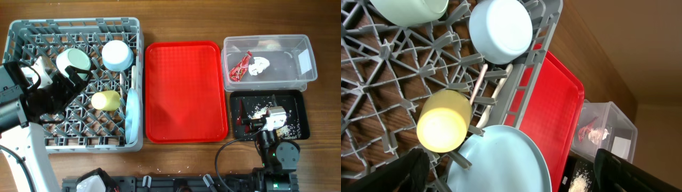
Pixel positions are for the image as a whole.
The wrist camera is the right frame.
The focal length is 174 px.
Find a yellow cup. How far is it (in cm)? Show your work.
Location: (443, 127)
Opposite edges: (420, 114), (468, 128)
Size in the image = √((468 − 420)² + (128 − 114)²) = 50 px
Physical size ≈ 5.8 cm
Distance = focal length × physical size / size in the image = 174 × 5.8 / 50 = 20.2 cm
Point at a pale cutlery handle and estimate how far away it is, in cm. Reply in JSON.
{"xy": [479, 80], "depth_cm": 31.9}
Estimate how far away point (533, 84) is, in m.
0.319
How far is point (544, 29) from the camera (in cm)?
37.2
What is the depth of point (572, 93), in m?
0.572
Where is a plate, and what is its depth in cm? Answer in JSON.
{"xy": [500, 159], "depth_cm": 28.5}
